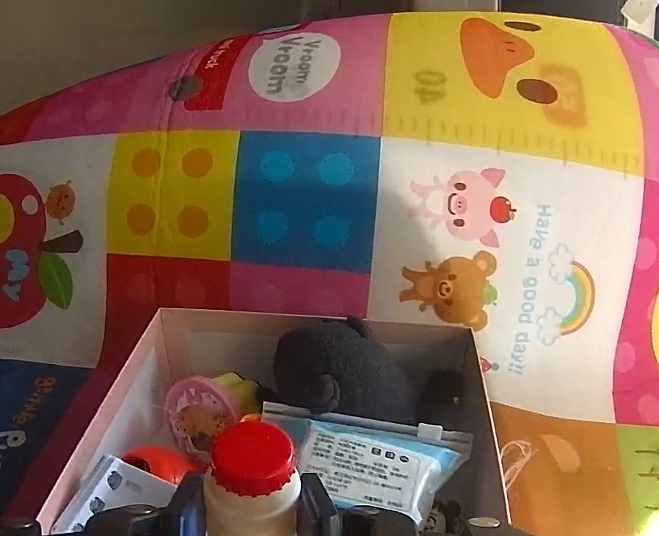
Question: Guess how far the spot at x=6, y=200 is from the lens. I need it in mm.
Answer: ~396 mm

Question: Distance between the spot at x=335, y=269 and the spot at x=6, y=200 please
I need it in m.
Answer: ~0.276 m

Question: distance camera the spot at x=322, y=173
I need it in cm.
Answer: ~37.7 cm

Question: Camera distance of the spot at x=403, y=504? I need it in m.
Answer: ~0.202 m

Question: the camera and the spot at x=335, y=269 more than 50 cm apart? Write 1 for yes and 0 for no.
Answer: 0

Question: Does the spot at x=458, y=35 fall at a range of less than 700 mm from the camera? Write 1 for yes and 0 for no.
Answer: 1

